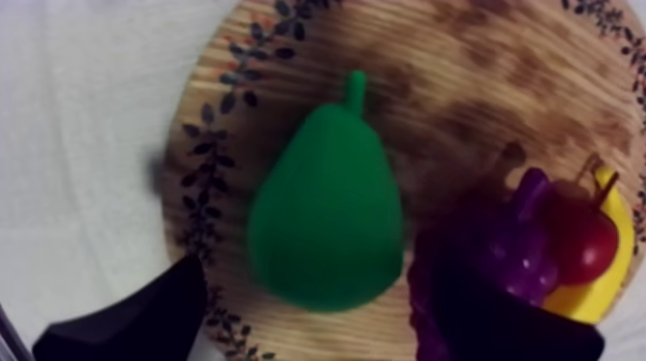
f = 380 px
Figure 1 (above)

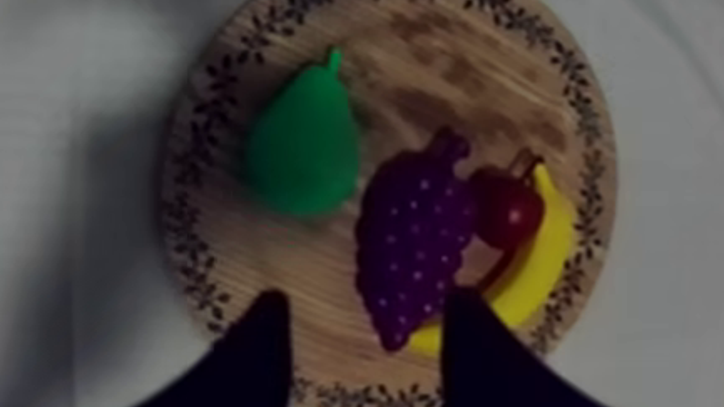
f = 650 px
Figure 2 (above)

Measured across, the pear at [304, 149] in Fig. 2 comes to 5.8cm.
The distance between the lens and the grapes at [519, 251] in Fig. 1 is 13.6cm.
